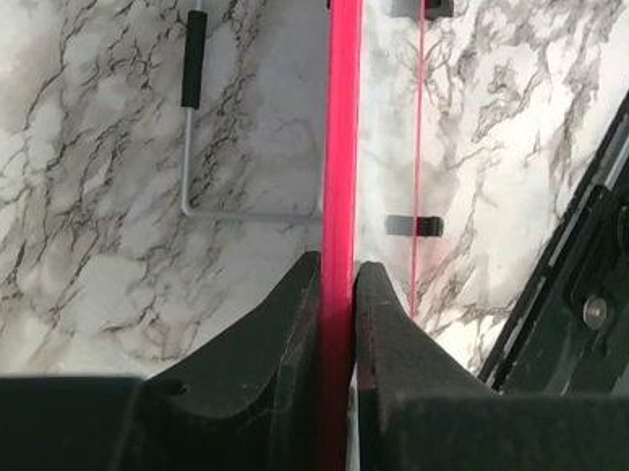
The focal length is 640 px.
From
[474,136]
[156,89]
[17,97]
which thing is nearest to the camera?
[17,97]

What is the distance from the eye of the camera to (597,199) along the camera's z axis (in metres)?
0.534

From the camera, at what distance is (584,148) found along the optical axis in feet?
1.710

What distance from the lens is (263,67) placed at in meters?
0.371

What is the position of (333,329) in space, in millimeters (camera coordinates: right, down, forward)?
(4, 17, 118)

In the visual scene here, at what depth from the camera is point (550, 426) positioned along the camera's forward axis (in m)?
0.037

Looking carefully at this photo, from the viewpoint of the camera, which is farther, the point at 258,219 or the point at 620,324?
the point at 620,324

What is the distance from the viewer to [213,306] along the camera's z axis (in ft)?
1.200

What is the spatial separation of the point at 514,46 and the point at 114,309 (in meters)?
0.344

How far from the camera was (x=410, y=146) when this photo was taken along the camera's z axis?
429 millimetres

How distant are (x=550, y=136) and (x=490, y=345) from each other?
17.5 cm

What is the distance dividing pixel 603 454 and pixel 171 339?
33.7 centimetres

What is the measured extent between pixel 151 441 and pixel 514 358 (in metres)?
0.492

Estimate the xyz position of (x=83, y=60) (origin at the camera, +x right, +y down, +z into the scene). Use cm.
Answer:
(-11.6, -8.8, 32.3)

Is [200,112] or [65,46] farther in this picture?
[200,112]

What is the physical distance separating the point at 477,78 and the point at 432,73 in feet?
0.143

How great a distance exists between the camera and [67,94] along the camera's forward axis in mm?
321

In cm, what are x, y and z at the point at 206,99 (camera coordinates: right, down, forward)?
(-6.0, -7.6, 35.6)

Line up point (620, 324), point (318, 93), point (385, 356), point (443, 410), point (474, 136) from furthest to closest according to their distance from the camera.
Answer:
point (620, 324) → point (474, 136) → point (318, 93) → point (385, 356) → point (443, 410)

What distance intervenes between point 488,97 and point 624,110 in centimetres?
17.5

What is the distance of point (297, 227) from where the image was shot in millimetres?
389

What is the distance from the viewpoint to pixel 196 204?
1.172 feet

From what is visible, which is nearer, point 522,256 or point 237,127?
point 237,127
